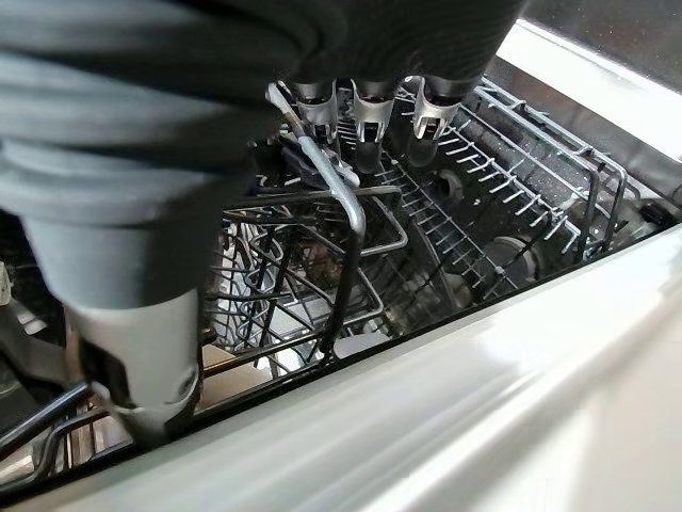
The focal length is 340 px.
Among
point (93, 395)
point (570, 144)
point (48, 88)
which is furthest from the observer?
point (570, 144)

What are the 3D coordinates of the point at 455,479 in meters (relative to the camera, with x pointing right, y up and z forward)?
(0.040, -0.064, 0.104)

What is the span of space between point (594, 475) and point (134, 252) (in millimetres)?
158

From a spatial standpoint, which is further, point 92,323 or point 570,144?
point 570,144

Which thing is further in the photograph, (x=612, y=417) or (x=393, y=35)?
(x=612, y=417)

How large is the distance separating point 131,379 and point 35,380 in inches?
4.54

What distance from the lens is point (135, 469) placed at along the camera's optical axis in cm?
9.2

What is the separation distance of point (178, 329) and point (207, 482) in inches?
1.80

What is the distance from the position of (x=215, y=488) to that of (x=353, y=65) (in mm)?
111

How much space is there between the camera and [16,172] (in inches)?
2.02

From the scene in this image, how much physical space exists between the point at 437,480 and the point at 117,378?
0.093 m

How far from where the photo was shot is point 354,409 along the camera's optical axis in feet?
0.366

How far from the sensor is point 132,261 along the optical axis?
62 millimetres

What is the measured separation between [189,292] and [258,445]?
0.054m

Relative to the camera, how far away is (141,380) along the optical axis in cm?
7.8

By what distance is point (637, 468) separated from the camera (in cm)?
12.1

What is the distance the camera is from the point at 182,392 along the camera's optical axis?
87mm

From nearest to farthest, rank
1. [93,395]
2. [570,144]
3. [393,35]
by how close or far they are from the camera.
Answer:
[393,35]
[93,395]
[570,144]

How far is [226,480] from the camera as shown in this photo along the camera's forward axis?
0.301ft

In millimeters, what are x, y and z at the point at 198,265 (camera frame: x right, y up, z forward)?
(-27, 2, 71)

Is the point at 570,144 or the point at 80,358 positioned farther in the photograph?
the point at 570,144

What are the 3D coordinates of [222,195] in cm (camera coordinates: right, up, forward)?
(-1.9, 1.4, 6.3)

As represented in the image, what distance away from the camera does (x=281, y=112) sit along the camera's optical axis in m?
0.065
